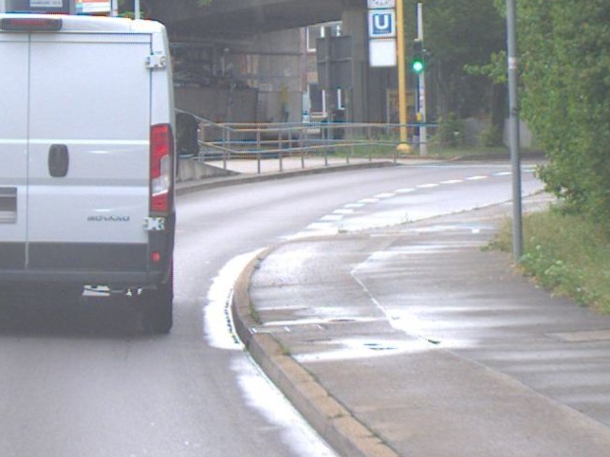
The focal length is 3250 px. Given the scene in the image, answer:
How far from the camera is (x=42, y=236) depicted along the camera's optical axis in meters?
21.7

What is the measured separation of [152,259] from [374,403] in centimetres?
567

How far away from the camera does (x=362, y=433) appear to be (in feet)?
48.9

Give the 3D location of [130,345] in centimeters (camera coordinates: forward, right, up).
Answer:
(2187, -117, -78)

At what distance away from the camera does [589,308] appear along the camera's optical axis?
75.8 feet

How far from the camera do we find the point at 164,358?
812 inches

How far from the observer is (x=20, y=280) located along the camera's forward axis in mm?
21657

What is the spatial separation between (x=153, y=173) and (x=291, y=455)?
698 centimetres

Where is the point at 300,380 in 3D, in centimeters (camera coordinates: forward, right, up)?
(1861, -3, -86)

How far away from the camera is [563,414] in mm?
15079

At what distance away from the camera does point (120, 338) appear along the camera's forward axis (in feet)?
73.3

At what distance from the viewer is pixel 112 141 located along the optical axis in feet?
71.2

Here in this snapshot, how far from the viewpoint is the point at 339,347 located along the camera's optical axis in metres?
19.8

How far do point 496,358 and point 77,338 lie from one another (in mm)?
4603

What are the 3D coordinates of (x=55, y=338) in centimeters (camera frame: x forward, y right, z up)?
(2218, -170, -75)

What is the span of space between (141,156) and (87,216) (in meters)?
0.54
